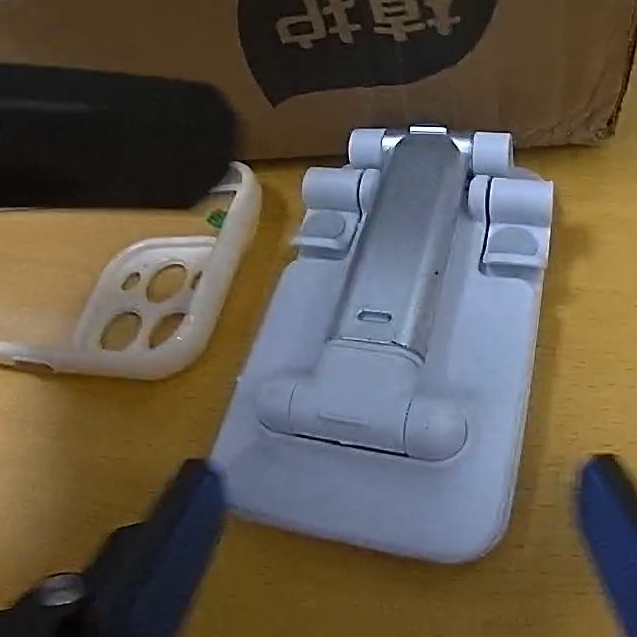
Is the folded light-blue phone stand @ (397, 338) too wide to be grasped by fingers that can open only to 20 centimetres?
no
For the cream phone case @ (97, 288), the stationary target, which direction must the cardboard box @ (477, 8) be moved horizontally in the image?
left
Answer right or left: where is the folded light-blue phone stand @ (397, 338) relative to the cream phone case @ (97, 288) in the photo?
right
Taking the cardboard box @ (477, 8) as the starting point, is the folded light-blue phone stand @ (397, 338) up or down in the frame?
down
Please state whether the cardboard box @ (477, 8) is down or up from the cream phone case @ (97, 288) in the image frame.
up
